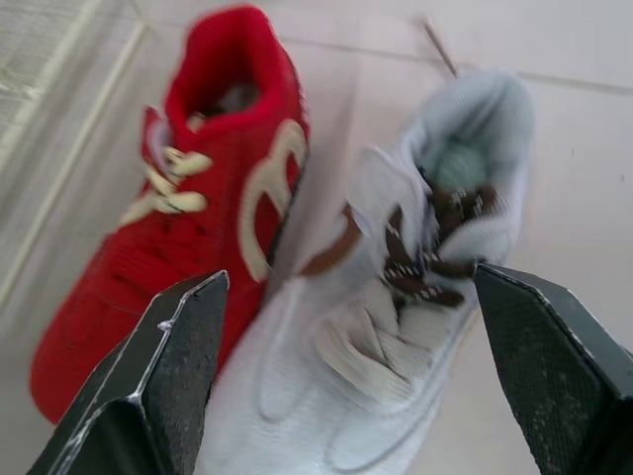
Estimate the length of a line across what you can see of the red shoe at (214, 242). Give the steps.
True size ≈ 6.5 cm
Endpoints: (131, 205), (268, 267)
Apparent size = √((268 − 131)² + (267 − 205)²) = 150 px
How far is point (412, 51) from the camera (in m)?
0.21
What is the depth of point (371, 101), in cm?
20.6
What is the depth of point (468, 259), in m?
0.12
